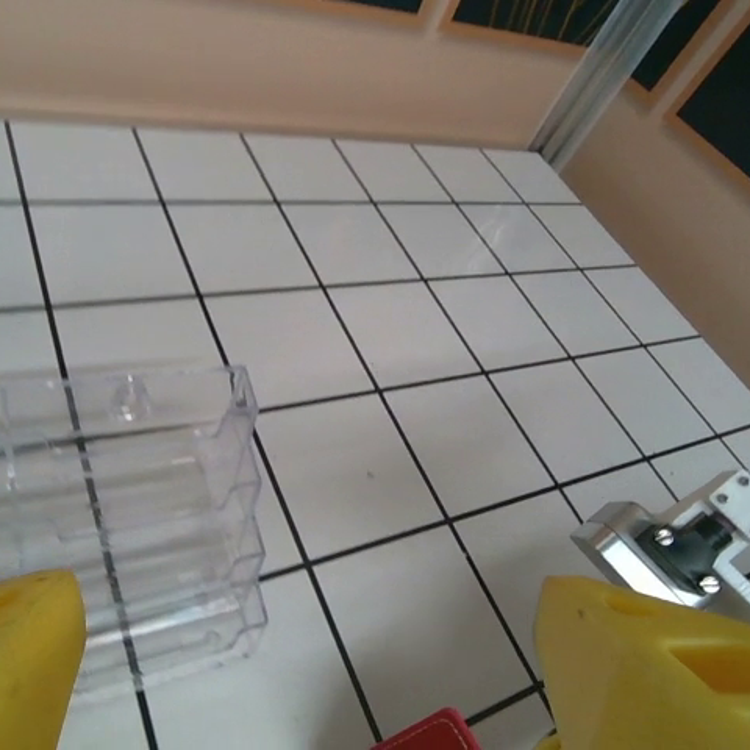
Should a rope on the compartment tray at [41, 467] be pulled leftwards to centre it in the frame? no
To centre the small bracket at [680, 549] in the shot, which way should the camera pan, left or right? right
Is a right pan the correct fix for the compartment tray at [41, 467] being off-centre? no
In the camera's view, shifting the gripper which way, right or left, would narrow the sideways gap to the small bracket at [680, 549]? right
